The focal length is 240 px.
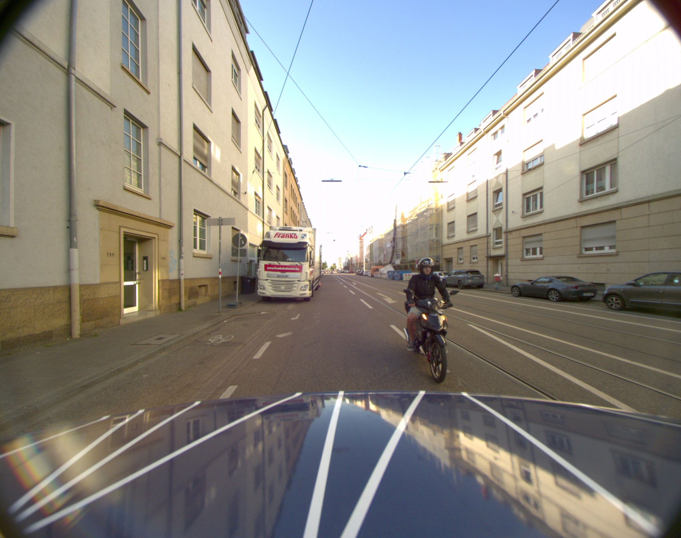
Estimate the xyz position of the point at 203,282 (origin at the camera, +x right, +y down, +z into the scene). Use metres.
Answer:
(-5.81, 0.43, 10.02)

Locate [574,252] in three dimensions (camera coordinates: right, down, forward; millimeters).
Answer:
(13894, -1150, 14258)

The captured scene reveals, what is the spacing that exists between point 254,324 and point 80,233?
4.41 metres

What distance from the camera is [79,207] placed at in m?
5.12

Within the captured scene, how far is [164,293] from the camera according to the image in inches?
302

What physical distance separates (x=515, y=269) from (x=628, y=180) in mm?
8260

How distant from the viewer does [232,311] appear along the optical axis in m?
9.12

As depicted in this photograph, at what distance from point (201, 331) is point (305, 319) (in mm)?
3110

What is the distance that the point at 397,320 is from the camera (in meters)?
7.64

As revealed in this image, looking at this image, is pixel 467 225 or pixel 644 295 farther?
pixel 467 225

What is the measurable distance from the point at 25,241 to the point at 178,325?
342 centimetres

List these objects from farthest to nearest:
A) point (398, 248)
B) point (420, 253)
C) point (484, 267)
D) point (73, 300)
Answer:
point (398, 248) → point (420, 253) → point (484, 267) → point (73, 300)

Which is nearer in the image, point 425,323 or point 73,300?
point 425,323

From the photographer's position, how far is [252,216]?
54.6ft

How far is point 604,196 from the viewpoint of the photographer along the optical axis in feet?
41.7

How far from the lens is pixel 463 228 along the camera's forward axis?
1026 inches

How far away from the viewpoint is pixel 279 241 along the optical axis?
10999mm

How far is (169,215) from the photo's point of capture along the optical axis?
7995 mm

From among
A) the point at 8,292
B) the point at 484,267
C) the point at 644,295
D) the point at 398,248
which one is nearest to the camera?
the point at 8,292

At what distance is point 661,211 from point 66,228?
20496mm

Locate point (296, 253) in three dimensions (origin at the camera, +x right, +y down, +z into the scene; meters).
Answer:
(-2.11, -0.84, 11.10)

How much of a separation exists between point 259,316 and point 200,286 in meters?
3.26

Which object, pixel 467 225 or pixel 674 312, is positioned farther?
pixel 467 225
